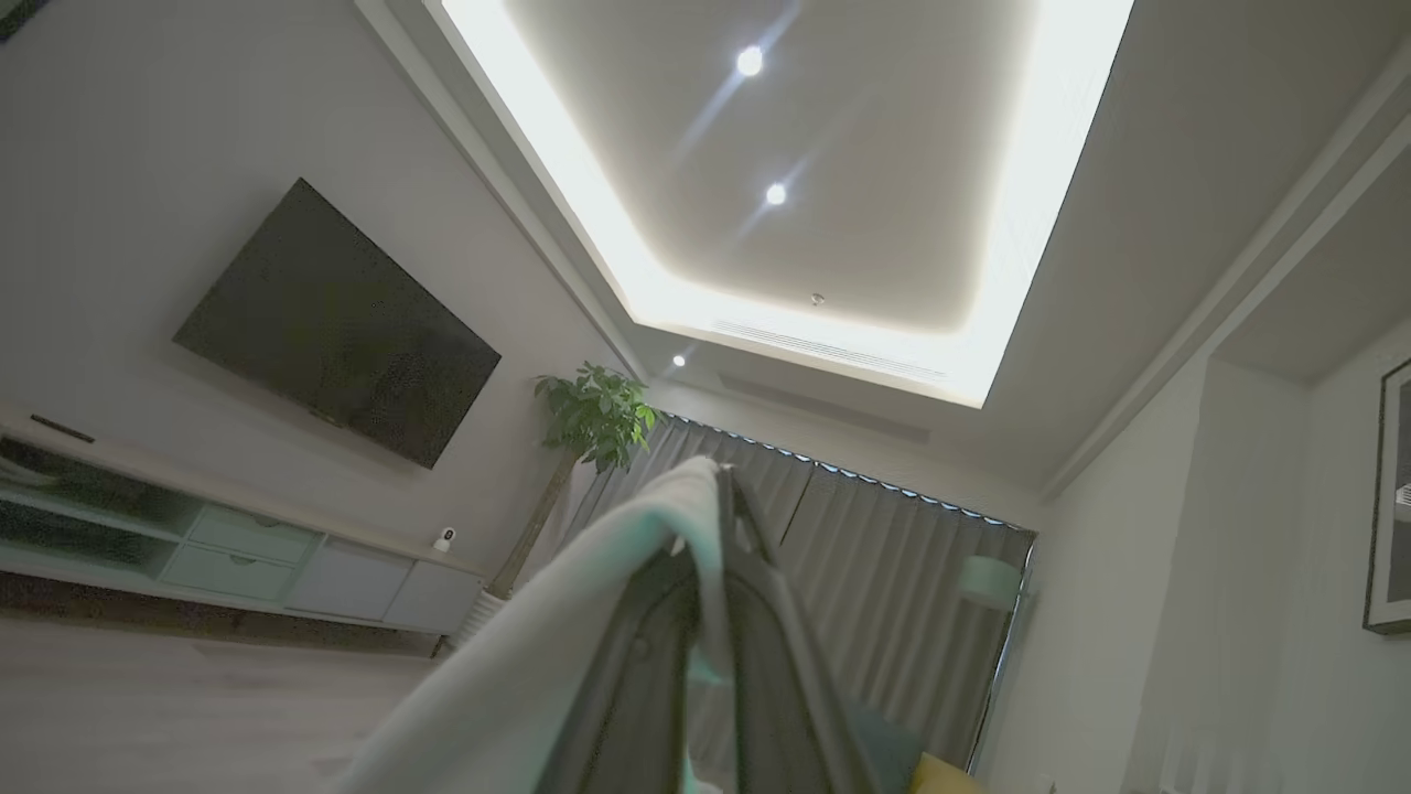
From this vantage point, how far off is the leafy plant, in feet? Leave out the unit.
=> 11
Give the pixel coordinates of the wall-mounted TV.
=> column 335, row 325
